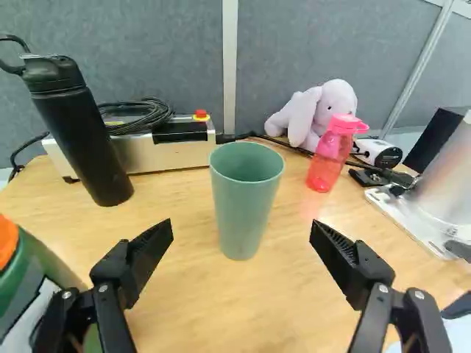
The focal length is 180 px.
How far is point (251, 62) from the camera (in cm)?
54.1
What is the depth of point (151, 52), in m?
0.456
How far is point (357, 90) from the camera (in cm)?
72.0
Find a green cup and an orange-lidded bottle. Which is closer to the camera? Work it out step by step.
Green cup: at (246, 191), depth ≈ 17.6 cm
Orange-lidded bottle: at (43, 267), depth ≈ 9.8 cm
Depths: 9.8 < 17.6
Answer: orange-lidded bottle
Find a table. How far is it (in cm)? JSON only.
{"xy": [221, 317], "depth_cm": 22.0}
